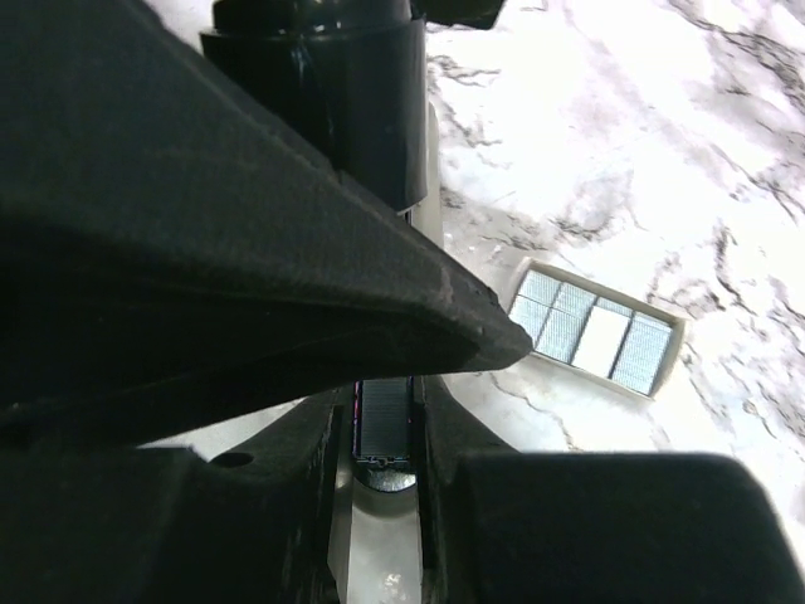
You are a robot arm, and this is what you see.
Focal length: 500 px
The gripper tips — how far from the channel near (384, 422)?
0.031 m
